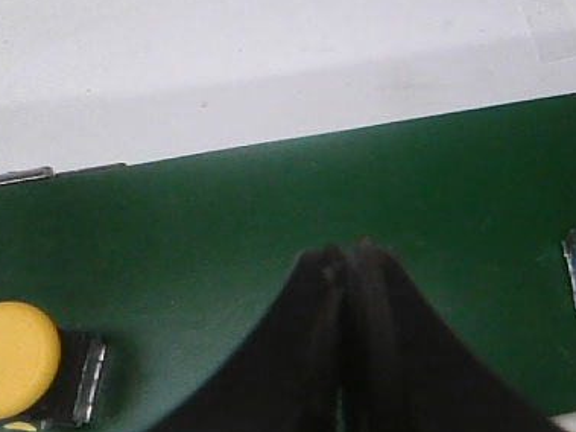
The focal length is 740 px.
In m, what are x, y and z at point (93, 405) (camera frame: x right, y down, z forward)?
(-0.078, 0.076, 0.323)

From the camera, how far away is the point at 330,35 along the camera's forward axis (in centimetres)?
45.6

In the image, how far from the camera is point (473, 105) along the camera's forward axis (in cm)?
43.7

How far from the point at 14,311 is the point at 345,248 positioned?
0.14 metres

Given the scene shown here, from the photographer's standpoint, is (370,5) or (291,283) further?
(370,5)

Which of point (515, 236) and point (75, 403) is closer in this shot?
point (75, 403)

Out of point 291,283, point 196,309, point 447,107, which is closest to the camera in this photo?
point 291,283

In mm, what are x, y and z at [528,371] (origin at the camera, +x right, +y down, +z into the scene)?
(104, 67, 327)

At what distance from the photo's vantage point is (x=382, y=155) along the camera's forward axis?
35.9cm

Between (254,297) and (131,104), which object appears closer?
(254,297)

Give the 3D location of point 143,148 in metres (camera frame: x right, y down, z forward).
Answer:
(-0.083, -0.039, 0.435)

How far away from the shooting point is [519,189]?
0.35m

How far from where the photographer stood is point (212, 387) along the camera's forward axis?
0.08m

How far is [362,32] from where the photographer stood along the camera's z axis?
456 mm

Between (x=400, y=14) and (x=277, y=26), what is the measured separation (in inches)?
3.10

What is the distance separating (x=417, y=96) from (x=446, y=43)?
42 millimetres

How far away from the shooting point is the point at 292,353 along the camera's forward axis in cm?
8.8

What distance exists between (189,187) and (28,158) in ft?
0.42

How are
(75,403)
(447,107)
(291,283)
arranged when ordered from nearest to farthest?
(291,283), (75,403), (447,107)

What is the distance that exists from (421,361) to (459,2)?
0.42m

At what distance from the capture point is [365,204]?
353mm

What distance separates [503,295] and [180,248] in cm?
14.8

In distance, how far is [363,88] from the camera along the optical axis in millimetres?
443
